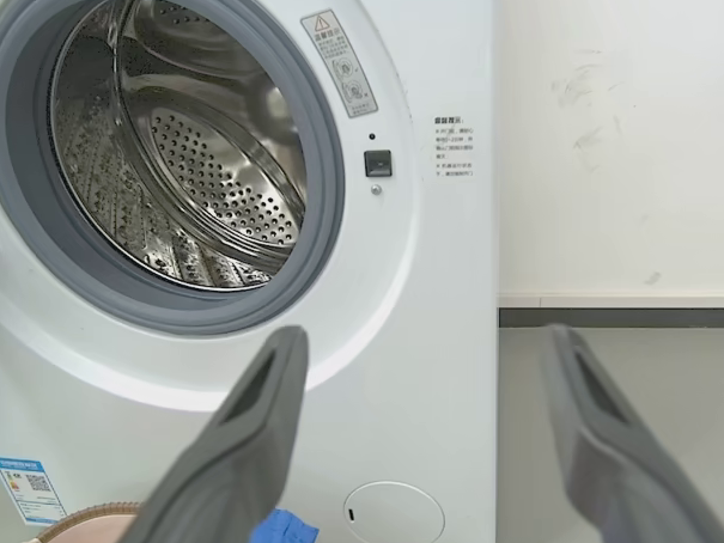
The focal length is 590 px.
Q1. Point (310, 0) vs point (345, 457): is the first one farther from the camera? Answer yes or no.
A1. No

Q2. Point (551, 154) vs point (332, 488): is the first one farther from the camera? Answer yes or no.
A2. Yes

Q3. Point (456, 435) vs point (206, 250): is the first one farther from the camera? Answer yes or no.
A3. No

Q4. What is the distance between the camera and point (346, 264)?
A4. 0.546 metres

Q5. Can you measure point (332, 488) to point (346, 264)?
A5. 0.262 metres

